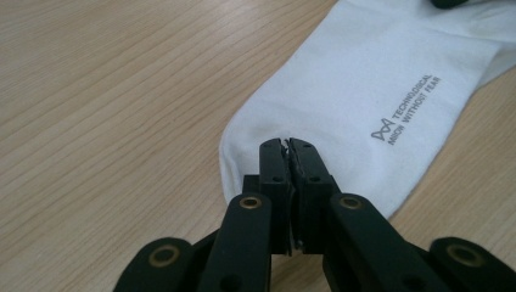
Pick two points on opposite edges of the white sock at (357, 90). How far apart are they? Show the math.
Physical size ≈ 8.9 cm
Edge pixels: (302, 45), (435, 153)
Apparent size = √((435 - 302)² + (153 - 45)²) = 171 px
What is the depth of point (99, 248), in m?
0.112
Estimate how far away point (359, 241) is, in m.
0.054
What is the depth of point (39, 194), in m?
0.125
